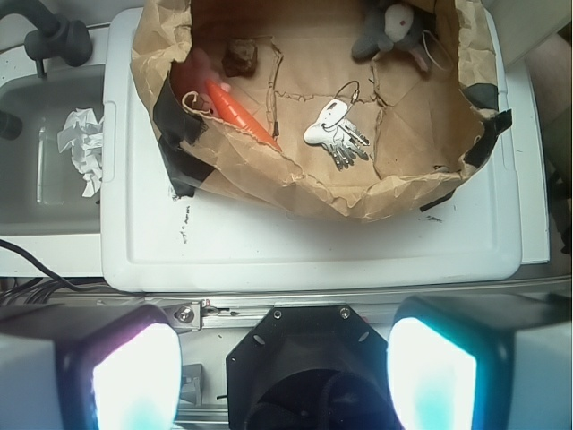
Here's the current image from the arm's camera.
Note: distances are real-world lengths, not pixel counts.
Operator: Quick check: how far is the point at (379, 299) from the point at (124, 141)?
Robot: 29.3 centimeters.
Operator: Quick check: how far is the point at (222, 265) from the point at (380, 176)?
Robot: 17.3 centimeters.
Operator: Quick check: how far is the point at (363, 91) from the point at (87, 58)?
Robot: 29.4 centimeters.
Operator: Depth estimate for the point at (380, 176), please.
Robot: 28.0 centimeters.
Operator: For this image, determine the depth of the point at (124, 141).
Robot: 28.9 centimeters.
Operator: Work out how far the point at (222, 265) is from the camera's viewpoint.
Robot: 28.2 centimeters.
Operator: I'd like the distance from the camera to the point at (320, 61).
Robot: 28.9 centimeters.
